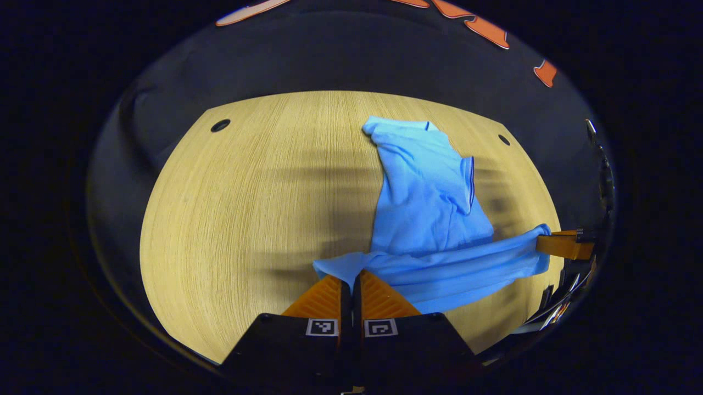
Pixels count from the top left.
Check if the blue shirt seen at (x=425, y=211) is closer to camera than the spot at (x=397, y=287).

nope

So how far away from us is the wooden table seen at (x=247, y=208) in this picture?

24.5 centimeters

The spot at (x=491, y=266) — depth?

17.7 centimeters

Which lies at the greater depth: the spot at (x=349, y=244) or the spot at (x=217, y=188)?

the spot at (x=217, y=188)

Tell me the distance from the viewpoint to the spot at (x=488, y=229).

21.7 centimeters

